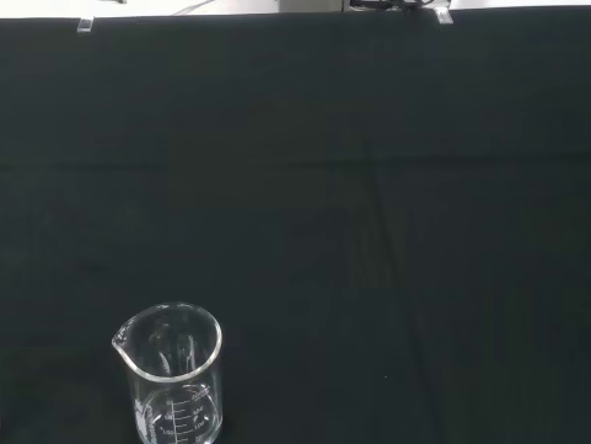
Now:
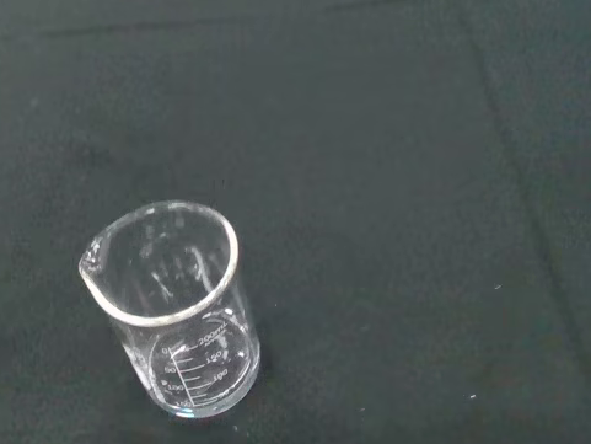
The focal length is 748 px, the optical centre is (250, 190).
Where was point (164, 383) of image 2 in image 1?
[160, 428]
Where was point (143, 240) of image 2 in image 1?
[153, 328]
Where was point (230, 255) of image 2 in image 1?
[216, 343]
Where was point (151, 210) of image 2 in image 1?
[163, 307]
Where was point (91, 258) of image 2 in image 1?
[120, 337]
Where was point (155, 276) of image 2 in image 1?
[160, 353]
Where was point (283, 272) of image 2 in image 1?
[239, 359]
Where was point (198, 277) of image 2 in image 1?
[189, 357]
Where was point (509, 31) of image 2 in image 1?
[401, 196]
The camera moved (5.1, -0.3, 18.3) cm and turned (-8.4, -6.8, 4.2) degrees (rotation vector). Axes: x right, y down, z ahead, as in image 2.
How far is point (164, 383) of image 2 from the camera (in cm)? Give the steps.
Same point in image 1: (160, 428)
Lens distortion: small
With the camera's turn undone = (160, 428) rotated by (8.4, 6.8, -4.2) degrees = (264, 313)
Disparity in x = 264 - 164 = 100 px
Pixels from centre = 264 - 250 = 14 px
Depth = (focal length × move right - pixels from centre × move ahead) / disparity = (748 × 5.1 - 14 × 18.3) / 100 = (3814.8 - 256.2) / 100 = 3558.6 / 100 = 35.6 cm
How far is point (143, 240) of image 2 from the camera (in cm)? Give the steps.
Same point in image 1: (153, 328)
Lens distortion: small
With the camera's turn undone = (153, 328) rotated by (8.4, 6.8, -4.2) degrees = (249, 219)
Disparity in x = 249 - 143 = 106 px
Pixels from centre = 249 - 250 = -1 px
Depth = (focal length × move right - pixels from centre × move ahead) / disparity = (748 × 5.1 - (-1) × 18.3) / 106 = (3814.8 - (-18.3)) / 106 = 3833.1 / 106 = 36.2 cm
